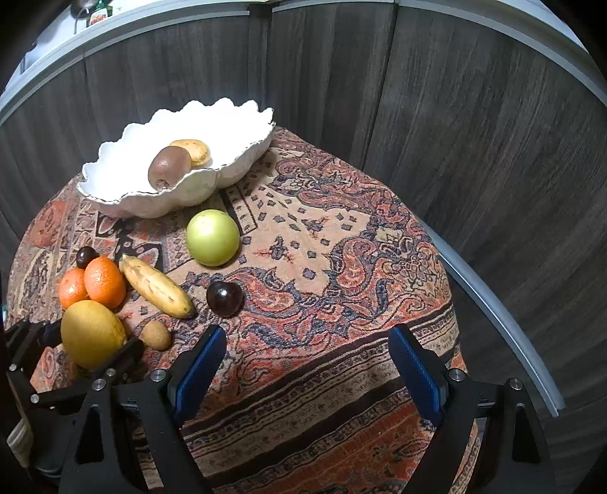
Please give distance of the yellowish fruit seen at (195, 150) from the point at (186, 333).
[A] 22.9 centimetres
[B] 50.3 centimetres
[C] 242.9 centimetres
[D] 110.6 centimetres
A

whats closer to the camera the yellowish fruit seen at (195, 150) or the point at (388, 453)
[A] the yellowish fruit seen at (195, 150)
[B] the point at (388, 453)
B

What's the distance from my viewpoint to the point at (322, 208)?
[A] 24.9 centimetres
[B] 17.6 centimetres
A

